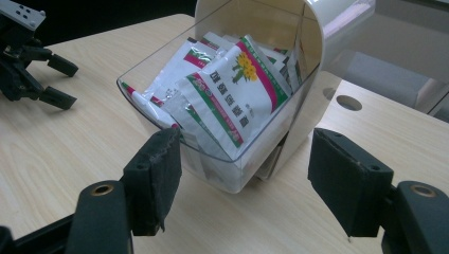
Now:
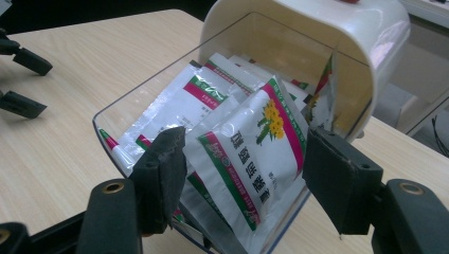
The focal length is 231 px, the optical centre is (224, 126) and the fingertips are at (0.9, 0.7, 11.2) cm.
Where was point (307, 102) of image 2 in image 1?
[285, 62]
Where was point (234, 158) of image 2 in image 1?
[214, 89]
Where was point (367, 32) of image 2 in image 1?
out of view
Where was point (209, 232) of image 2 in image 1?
[205, 147]
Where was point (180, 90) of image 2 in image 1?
[181, 60]
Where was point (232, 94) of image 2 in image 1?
[219, 54]
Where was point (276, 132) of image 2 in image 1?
[250, 76]
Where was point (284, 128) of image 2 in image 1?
[257, 74]
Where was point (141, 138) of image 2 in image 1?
[153, 99]
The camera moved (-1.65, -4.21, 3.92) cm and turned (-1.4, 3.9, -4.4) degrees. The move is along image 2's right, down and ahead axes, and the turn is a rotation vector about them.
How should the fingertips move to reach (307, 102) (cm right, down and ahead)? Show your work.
Match in image 1: (285, 62)
Lens distortion: small
With the camera's turn undone = (285, 62) rotated by (1.4, -3.9, 4.4) degrees = (274, 61)
Parallax in y = 61 - 102 = -41 px
Pixels from centre = 61 - 126 = -65 px
Depth = (focal length * move down - pixels from centre * move ahead) / parallax = (231 * (-4.21) - (-65) * 3.92) / (-41) = (-972.51 - (-254.8)) / (-41) = -717.71 / (-41) = 17.5 cm
Right of the camera = (x - centre x) * depth / focal length = (307 - 224) * 17.5 / 231 = 6.3 cm
Down from the camera = (y - centre y) * depth / focal length = (102 - 126) * 17.5 / 231 = -1.8 cm
Offset = (right, down, depth) - fingertips = (6.3, -1.8, 17.5) - (0.9, 0.7, 11.2) = (5.4, -2.5, 6.3) cm
If I closed now, would that point be between the fingertips? no
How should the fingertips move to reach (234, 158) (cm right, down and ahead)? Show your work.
Match in image 1: (214, 89)
Lens distortion: small
With the camera's turn undone = (214, 89) rotated by (1.4, -3.9, 4.4) degrees = (201, 82)
Parallax in y = 82 - 158 = -76 px
Pixels from centre = 82 - 126 = -44 px
Depth = (focal length * move down - pixels from centre * move ahead) / parallax = (231 * (-4.21) - (-44) * 3.92) / (-76) = (-972.51 - (-172.48)) / (-76) = -800.03 / (-76) = 10.5 cm
Right of the camera = (x - centre x) * depth / focal length = (234 - 224) * 10.5 / 231 = 0.5 cm
Down from the camera = (y - centre y) * depth / focal length = (158 - 126) * 10.5 / 231 = 1.5 cm
Offset = (right, down, depth) - fingertips = (0.5, 1.5, 10.5) - (0.9, 0.7, 11.2) = (-0.4, 0.8, -0.7) cm
If I closed now, would that point be between the fingertips? yes
